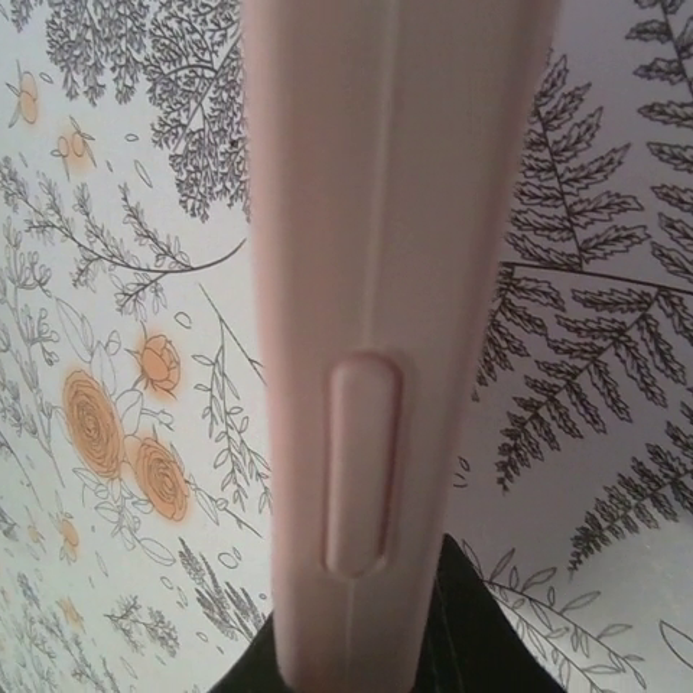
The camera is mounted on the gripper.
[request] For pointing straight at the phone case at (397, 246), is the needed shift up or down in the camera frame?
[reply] Up.
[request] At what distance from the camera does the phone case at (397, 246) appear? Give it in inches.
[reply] Roughly 1.6 inches.
